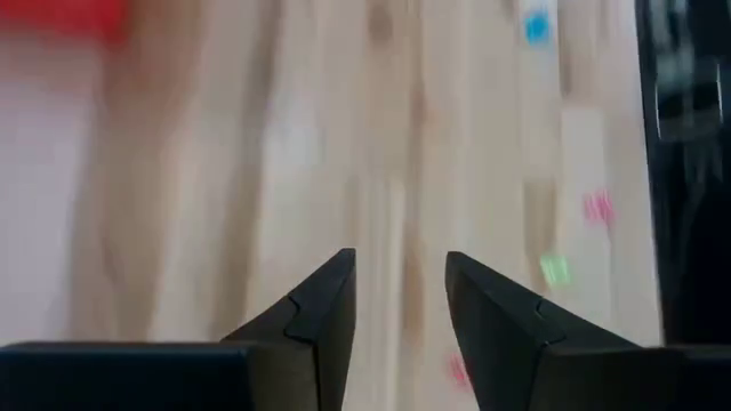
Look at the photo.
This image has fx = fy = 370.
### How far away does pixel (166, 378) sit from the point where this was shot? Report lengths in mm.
35 millimeters

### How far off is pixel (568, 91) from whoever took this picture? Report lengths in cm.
30.0 centimeters

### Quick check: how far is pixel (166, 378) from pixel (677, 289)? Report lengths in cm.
38.7 centimeters

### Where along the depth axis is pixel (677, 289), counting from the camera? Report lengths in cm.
30.3 centimeters

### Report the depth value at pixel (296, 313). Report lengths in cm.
6.9 centimeters

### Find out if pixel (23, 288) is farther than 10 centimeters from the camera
yes

